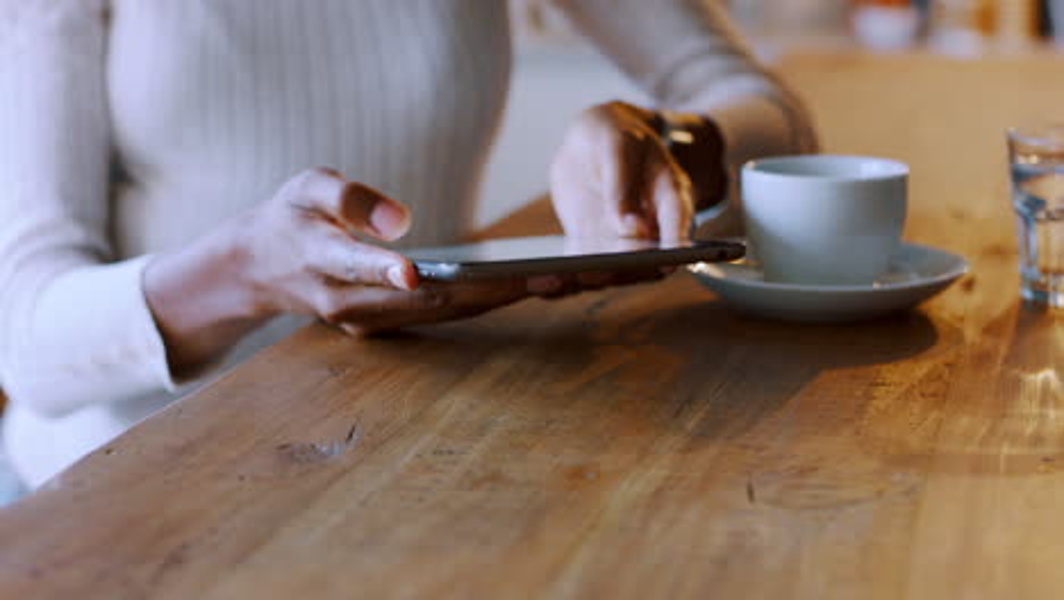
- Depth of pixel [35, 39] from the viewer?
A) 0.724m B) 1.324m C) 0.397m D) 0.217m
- B) 1.324m
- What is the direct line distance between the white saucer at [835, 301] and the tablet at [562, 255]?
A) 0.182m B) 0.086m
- A) 0.182m
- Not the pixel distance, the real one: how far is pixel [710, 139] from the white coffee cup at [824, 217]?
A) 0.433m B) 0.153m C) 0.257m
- C) 0.257m
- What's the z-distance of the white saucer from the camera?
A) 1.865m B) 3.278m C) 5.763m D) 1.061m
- D) 1.061m
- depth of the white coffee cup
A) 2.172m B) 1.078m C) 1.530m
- B) 1.078m
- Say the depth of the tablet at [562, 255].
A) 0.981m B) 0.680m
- A) 0.981m
